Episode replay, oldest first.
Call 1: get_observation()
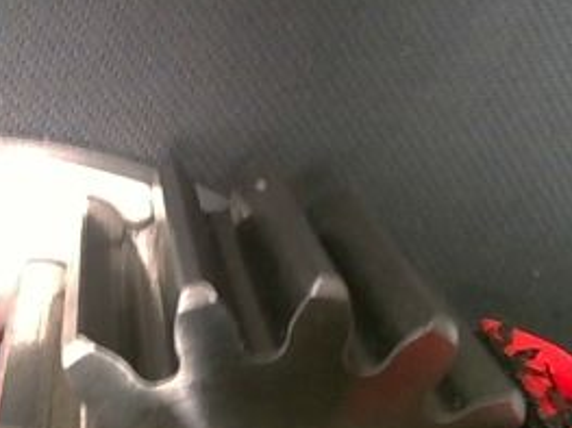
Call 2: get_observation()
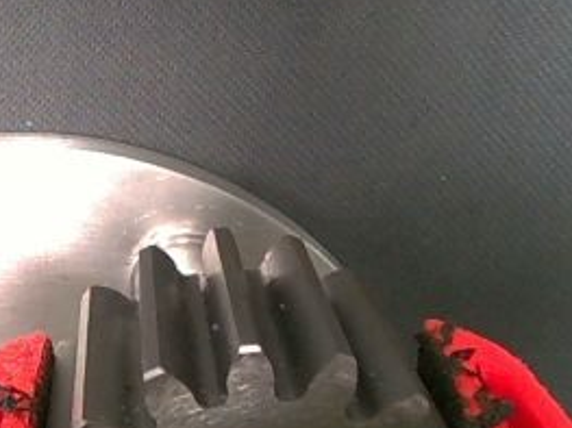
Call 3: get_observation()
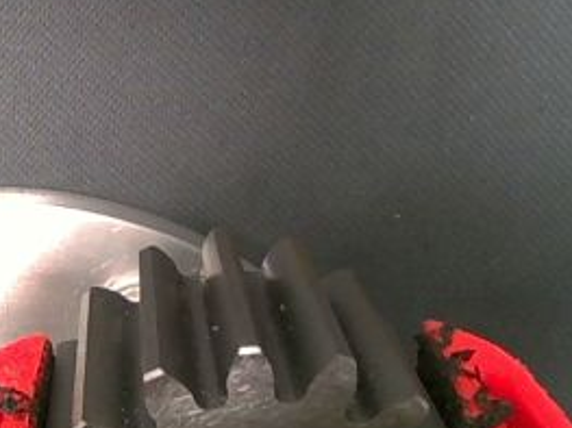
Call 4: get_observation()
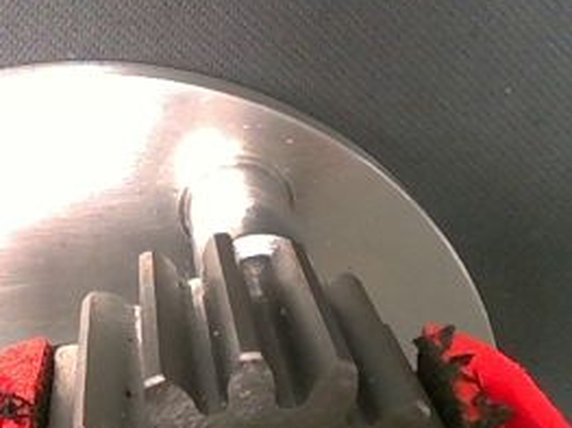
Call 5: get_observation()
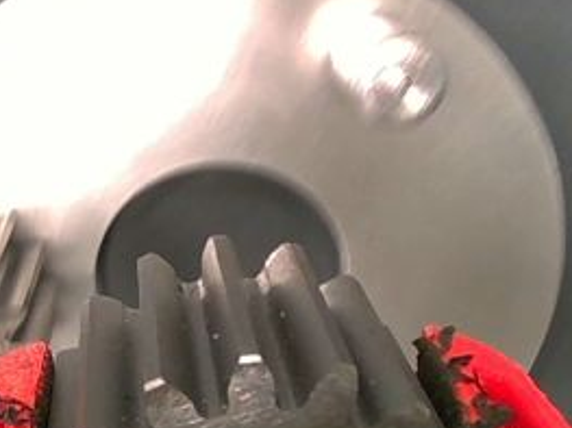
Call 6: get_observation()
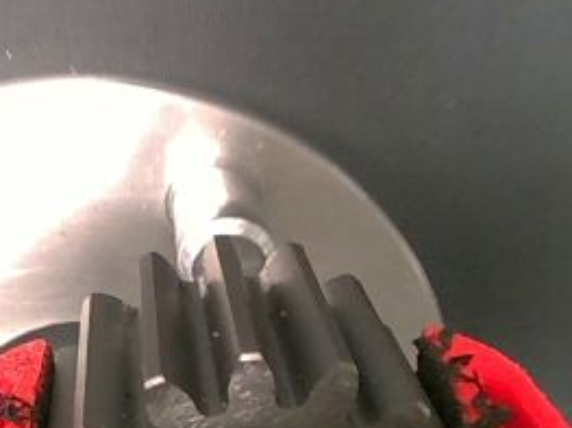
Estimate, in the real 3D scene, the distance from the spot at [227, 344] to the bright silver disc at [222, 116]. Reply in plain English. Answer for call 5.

The distance separating the spot at [227, 344] and the bright silver disc at [222, 116] is roughly 8.4 centimetres.

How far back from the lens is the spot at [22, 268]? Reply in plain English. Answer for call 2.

The scene depth at the spot at [22, 268] is 12.7 centimetres.

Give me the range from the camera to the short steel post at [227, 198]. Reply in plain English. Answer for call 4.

The estimated depth of the short steel post at [227, 198] from the camera is 12.0 centimetres.

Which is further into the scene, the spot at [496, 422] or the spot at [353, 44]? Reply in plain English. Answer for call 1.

For the spot at [496, 422] versus the spot at [353, 44], the deeper object is the spot at [353, 44].

